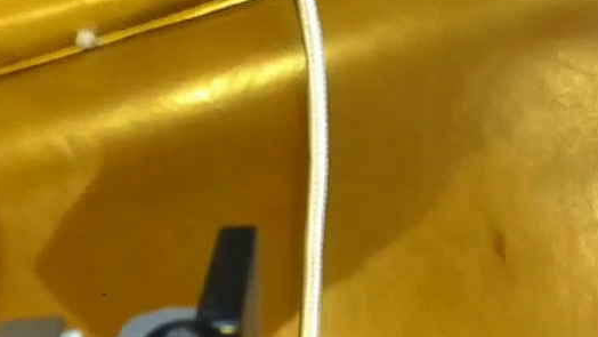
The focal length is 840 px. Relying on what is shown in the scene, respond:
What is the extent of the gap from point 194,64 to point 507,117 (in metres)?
0.11

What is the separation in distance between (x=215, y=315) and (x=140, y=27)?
0.20 meters

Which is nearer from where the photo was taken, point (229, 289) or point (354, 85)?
point (229, 289)

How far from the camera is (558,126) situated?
300mm

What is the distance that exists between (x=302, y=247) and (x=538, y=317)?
8.6cm

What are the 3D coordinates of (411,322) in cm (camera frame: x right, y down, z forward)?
(3.9, 5.3, 28.5)

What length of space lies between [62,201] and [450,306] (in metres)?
0.14

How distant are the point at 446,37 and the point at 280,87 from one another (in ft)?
0.21

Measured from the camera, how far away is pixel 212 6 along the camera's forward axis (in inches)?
12.18

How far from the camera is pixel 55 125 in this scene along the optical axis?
0.955 feet

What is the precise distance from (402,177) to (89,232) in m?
0.11

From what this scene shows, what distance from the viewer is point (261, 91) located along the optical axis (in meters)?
0.29

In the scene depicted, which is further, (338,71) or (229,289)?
(338,71)

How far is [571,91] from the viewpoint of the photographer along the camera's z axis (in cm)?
30.2

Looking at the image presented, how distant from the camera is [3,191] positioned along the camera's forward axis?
0.29 m

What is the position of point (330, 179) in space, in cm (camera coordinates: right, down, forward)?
(1.1, 0.4, 29.2)

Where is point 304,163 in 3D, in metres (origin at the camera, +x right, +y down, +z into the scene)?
(0.002, -0.002, 0.291)

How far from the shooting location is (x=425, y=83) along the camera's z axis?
300 millimetres

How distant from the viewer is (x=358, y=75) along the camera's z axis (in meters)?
0.30

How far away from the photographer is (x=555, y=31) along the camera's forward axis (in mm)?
305
